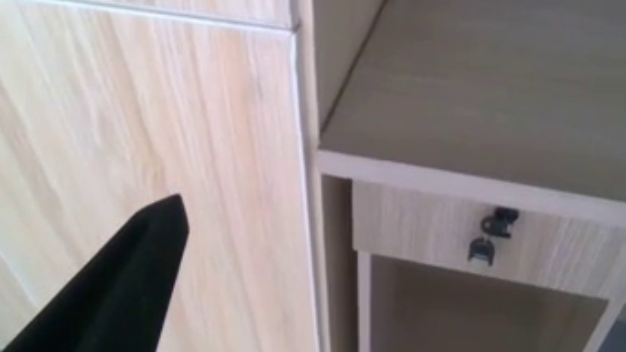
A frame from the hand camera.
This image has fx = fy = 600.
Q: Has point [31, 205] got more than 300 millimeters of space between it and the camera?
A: yes
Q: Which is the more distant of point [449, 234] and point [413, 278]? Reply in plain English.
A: Point [413, 278] is deeper.
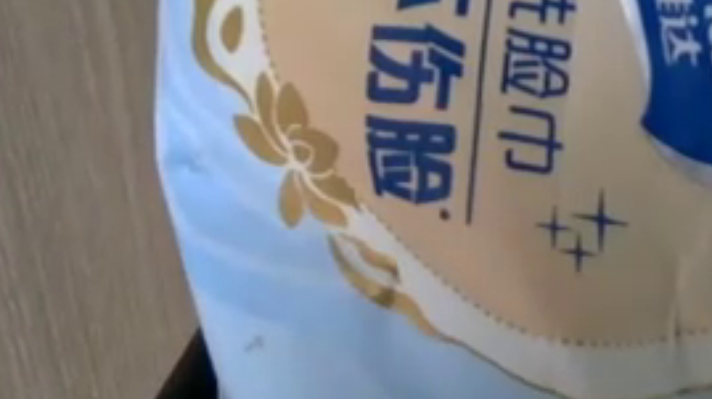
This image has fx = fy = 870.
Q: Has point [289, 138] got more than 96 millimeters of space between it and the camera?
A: no
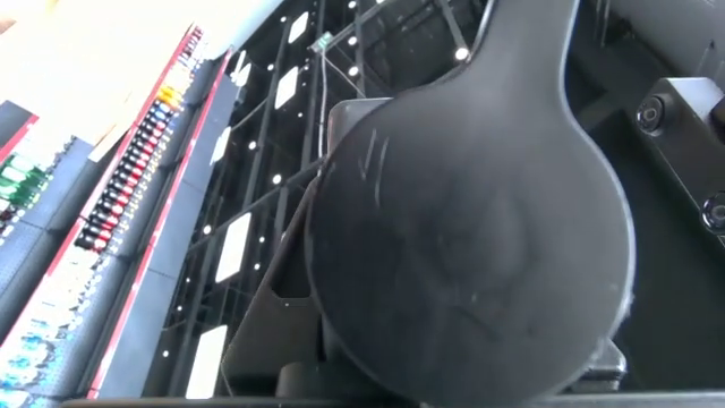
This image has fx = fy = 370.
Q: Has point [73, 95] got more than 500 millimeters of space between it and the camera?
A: yes
